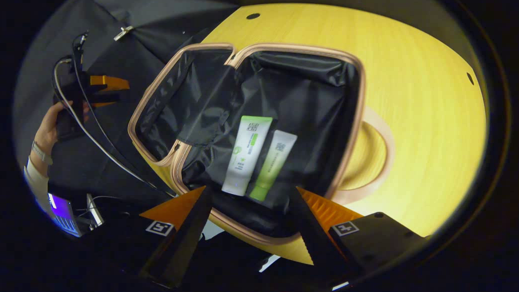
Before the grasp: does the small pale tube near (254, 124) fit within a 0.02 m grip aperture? no
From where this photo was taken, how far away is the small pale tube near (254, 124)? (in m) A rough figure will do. 0.27 m
